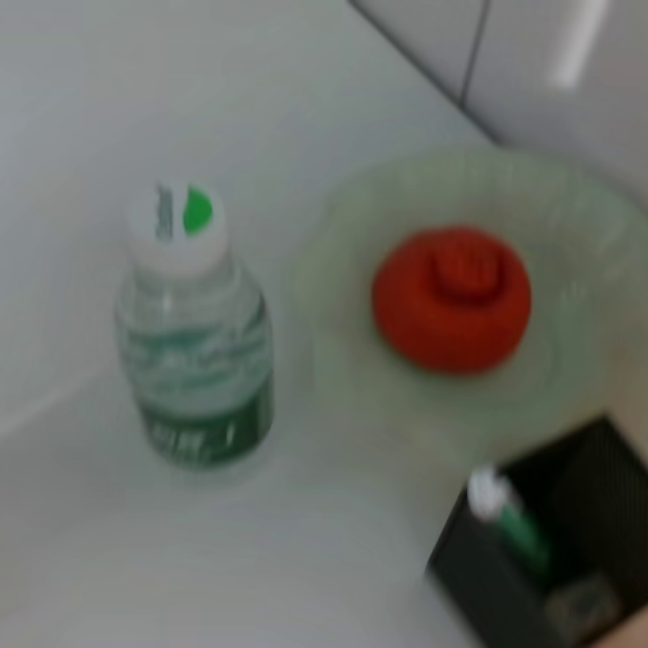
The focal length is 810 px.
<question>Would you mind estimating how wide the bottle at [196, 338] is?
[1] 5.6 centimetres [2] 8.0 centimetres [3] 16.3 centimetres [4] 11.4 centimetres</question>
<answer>[1] 5.6 centimetres</answer>
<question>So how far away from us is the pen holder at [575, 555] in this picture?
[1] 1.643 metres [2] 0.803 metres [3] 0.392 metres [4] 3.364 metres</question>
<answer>[3] 0.392 metres</answer>
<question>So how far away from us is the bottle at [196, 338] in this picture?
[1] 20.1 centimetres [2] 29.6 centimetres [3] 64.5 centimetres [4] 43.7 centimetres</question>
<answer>[2] 29.6 centimetres</answer>
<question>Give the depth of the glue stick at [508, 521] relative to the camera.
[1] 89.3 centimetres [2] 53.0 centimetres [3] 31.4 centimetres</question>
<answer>[3] 31.4 centimetres</answer>
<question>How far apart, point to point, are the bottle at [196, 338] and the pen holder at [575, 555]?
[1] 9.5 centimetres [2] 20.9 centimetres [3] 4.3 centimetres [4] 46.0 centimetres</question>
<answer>[2] 20.9 centimetres</answer>
